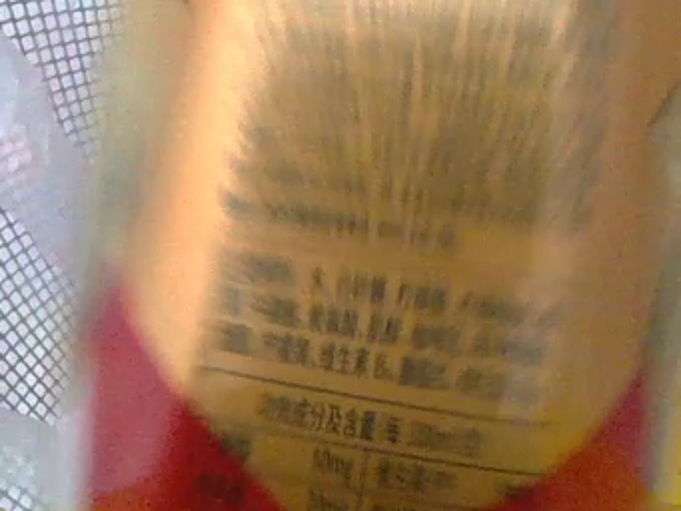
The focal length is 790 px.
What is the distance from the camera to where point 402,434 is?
8.0cm

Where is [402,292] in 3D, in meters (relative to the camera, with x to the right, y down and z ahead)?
(0.006, 0.004, 0.080)

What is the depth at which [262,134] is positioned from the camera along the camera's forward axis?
81 mm

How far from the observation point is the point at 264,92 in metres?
0.08

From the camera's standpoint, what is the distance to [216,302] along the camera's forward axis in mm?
82

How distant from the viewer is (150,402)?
0.08 m

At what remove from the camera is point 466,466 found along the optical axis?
0.08 meters

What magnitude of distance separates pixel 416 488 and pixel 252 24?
0.05 metres

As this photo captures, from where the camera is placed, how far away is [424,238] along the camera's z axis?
80 mm

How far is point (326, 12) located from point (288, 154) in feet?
0.05

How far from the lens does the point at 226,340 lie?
3.20 inches

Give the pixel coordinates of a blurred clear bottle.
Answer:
[378,272]

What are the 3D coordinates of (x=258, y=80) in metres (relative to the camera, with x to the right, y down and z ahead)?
(-0.009, -0.018, 0.081)
